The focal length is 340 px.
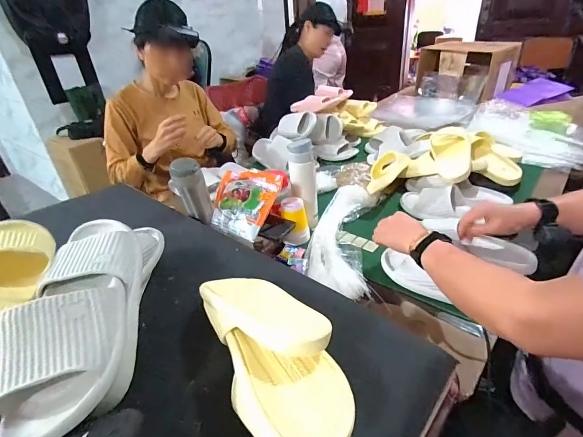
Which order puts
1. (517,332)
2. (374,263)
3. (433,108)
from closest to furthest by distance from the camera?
(517,332), (374,263), (433,108)

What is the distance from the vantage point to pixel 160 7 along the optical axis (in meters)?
1.035

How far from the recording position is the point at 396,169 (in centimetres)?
97.6

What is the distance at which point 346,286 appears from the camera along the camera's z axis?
66.2 cm

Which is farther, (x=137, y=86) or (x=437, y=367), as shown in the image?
(x=137, y=86)

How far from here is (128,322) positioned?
408 mm

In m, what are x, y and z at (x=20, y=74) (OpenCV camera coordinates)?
(-1.698, -0.899, 2.109)

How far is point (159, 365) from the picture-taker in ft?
1.430

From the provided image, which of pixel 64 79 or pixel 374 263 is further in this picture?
pixel 64 79

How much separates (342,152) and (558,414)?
0.959 metres

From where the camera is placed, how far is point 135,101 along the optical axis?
1118 millimetres

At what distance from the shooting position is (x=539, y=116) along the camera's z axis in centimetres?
128.0

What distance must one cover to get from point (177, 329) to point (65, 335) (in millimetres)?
171

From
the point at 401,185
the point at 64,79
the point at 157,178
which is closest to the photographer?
the point at 401,185

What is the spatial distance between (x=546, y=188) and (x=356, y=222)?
0.614 meters

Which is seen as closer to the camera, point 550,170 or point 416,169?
point 416,169

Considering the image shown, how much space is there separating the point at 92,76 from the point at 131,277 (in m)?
2.512

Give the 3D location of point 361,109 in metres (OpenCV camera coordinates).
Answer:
(0.304, -0.471, 1.458)

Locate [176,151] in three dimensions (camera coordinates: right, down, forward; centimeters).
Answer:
(-41.7, -24.4, 122.8)

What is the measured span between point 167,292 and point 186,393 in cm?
19.6

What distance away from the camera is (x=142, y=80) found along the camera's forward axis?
1.127 metres

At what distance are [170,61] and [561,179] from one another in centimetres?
131.2

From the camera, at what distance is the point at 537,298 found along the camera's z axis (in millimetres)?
399
